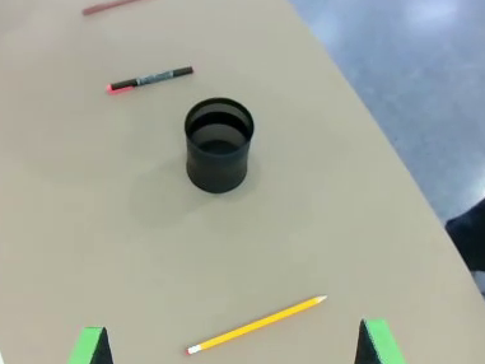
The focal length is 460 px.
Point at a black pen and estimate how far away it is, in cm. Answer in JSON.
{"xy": [120, 87], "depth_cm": 66.4}
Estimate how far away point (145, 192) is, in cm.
60.4
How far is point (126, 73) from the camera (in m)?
0.685
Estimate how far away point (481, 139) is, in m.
1.838
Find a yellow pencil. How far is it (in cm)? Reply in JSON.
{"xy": [316, 301], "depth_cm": 54.5}
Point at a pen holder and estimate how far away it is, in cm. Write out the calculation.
Pixel: (219, 127)
Opposite edges: (219, 98), (219, 192)
Span in pixels = 192 − 98 = 94 px
Physical span ≈ 12.0 cm
Distance from the camera = focal length × physical span ÷ span in pixels = 460 × 12.0 ÷ 94 = 58.7 cm
